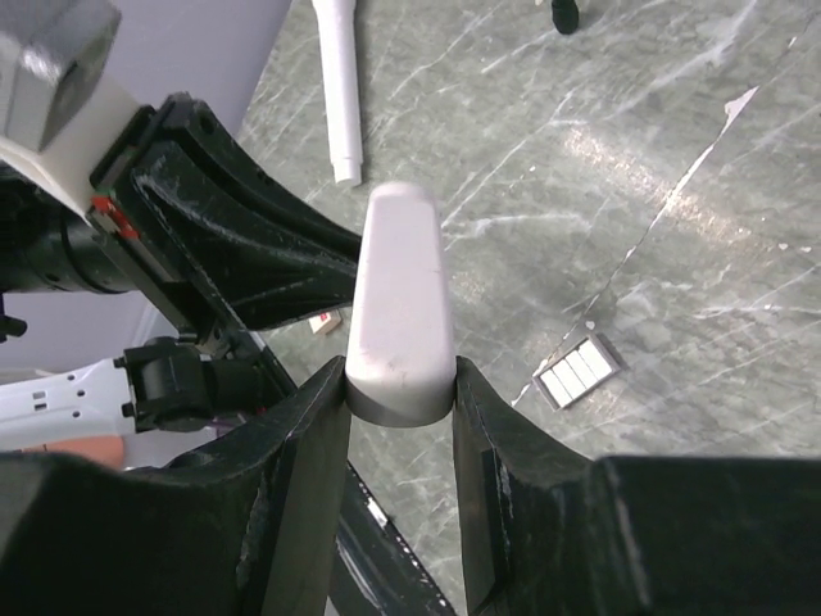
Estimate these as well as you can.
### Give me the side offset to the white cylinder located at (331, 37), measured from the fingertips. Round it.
8cm to the left

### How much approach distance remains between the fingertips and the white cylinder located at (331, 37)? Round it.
43cm

